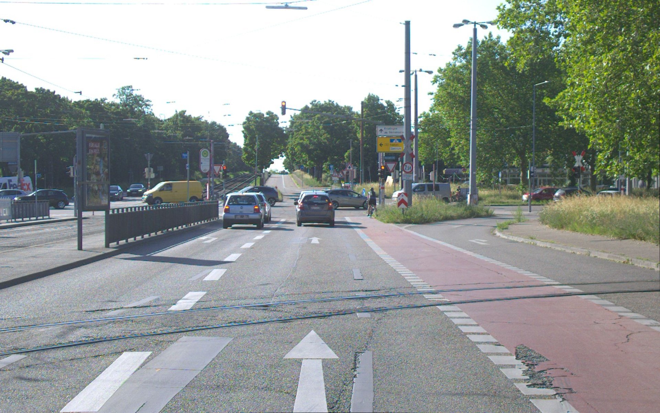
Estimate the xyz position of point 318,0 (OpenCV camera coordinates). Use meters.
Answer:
(-0.37, -7.76, 45.57)

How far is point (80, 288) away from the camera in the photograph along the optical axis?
17.9 m

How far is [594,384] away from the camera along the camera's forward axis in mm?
9175

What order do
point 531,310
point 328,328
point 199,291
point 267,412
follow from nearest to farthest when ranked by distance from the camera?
point 267,412, point 328,328, point 531,310, point 199,291

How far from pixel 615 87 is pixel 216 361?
2947cm

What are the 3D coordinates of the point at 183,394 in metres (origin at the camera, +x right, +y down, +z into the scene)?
(-1.06, 1.40, 8.65)

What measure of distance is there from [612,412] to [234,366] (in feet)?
10.9

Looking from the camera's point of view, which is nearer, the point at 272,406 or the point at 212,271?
the point at 272,406

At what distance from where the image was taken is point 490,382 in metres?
9.25

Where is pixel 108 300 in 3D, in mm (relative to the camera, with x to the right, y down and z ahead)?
(-2901, 1289, 15579)

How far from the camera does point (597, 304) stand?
15.4 m

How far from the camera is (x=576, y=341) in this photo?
11.6 m

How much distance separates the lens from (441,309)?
14.5 m

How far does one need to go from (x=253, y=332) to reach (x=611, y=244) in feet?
64.7

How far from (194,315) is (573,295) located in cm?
569

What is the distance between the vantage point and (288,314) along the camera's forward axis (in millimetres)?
13878

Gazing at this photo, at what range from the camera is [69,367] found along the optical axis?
32.3ft

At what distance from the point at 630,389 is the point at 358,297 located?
7.28m

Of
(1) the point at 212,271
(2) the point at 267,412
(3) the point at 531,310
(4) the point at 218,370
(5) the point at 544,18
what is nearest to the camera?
(2) the point at 267,412

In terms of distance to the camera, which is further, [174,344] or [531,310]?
[531,310]

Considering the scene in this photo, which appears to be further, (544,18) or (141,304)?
(544,18)

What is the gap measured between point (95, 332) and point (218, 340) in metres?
1.42

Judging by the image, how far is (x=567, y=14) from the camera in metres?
36.0
